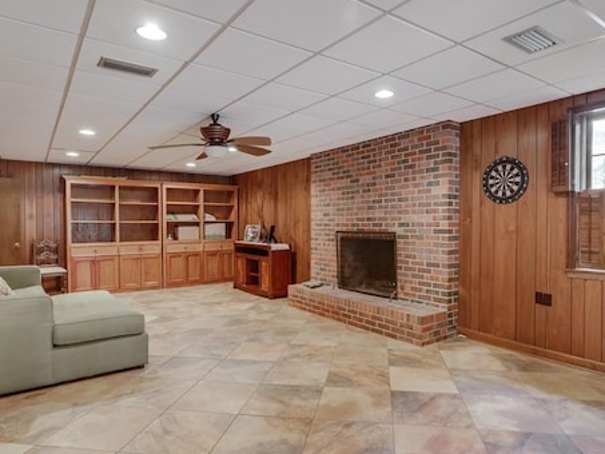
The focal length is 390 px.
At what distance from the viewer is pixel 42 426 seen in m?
2.55

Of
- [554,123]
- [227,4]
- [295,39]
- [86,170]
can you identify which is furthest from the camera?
[86,170]

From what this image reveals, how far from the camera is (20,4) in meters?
2.05

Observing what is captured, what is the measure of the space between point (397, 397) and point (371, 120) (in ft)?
9.05

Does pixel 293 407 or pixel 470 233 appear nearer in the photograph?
pixel 293 407

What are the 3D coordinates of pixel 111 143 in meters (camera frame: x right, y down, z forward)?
(-2.57, -1.13, 5.52)

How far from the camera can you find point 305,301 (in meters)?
5.62

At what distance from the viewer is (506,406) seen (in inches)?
104

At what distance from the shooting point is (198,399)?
113 inches

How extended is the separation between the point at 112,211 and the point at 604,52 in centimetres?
787

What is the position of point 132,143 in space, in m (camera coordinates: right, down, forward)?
(-2.28, -1.13, 5.50)

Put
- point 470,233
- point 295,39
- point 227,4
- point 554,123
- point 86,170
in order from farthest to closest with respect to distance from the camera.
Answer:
point 86,170 → point 470,233 → point 554,123 → point 295,39 → point 227,4

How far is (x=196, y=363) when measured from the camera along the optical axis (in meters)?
3.58

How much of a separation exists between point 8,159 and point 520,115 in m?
7.74

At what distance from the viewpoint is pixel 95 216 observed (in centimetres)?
781

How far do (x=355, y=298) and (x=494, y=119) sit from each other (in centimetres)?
257

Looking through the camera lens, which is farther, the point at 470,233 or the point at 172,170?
the point at 172,170

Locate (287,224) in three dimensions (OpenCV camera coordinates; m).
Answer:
(-0.24, -0.03, 7.13)

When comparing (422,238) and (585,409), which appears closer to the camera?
(585,409)

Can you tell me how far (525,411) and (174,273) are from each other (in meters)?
6.69

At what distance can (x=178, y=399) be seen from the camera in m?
2.87

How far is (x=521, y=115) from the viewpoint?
12.4 ft

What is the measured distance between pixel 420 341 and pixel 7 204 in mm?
6933
